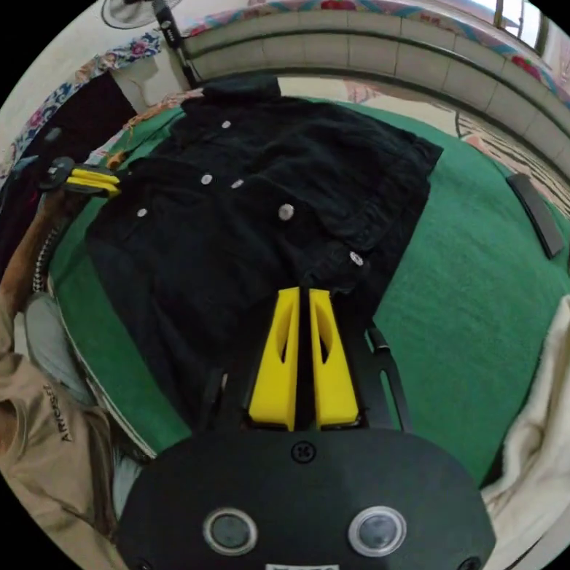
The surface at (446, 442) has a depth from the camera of 14.4 centimeters.
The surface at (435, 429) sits 15.4 centimeters from the camera.
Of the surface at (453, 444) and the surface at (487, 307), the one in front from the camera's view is the surface at (453, 444).
